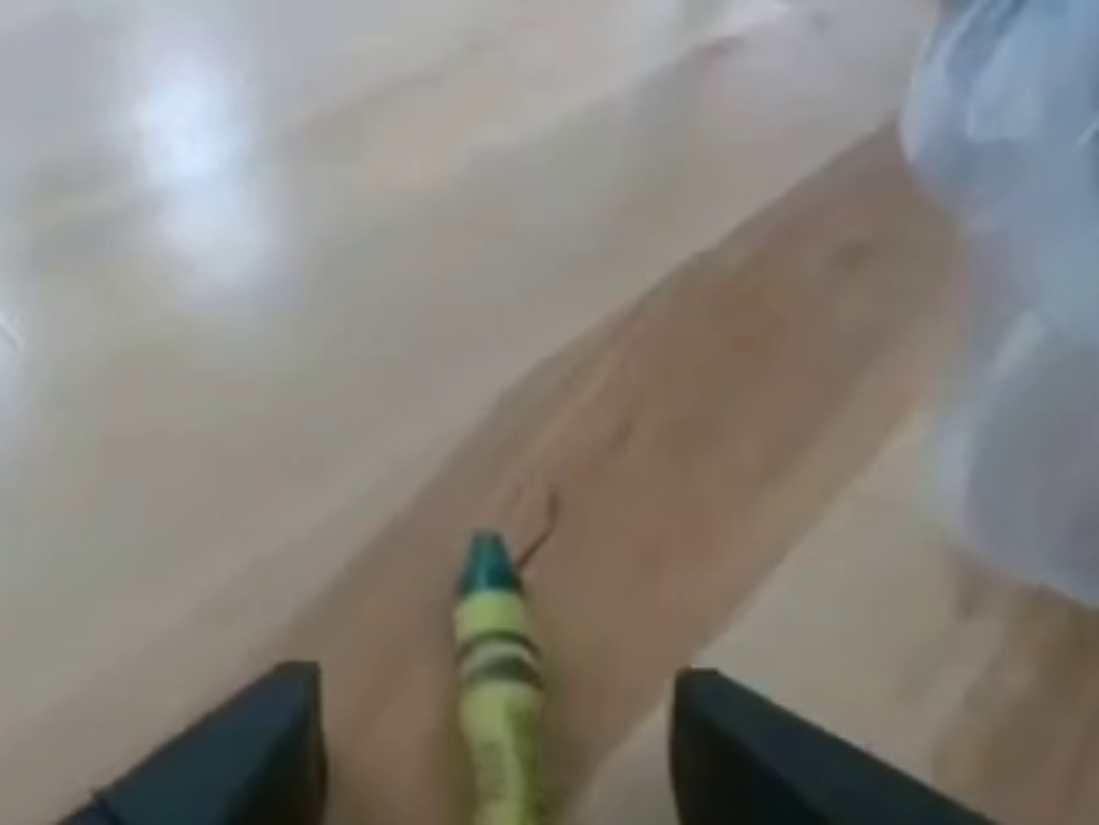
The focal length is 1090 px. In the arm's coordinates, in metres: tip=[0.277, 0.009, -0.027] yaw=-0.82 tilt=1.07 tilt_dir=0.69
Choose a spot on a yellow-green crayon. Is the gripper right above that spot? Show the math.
Yellow-green crayon: pixel (492, 629)
Where the gripper would land: (505, 728)
Error right in the image ≈ -0.002 m
Error up in the image ≈ 0.008 m
Image right, in the arm's axes = (cos(yaw), sin(yaw)) = (cos(-0.82), sin(-0.82)) = (0.682, -0.731)
Image up, in the arm's axes = (-sin(yaw), cos(yaw)) = (0.731, 0.682)
Move = error right × image right + error up × image up = -0.002 × (0.682, -0.731) + 0.008 × (0.731, 0.682) = (0.004, 0.007) m
Target = tip + move = (0.277, 0.009) + (0.004, 0.007) = (0.281, 0.016) m
Distance to move = √(0.004² + 0.007²) = 0.008 m
Lined up (within 0.02 m)? 0.008 < 0.02, so yes
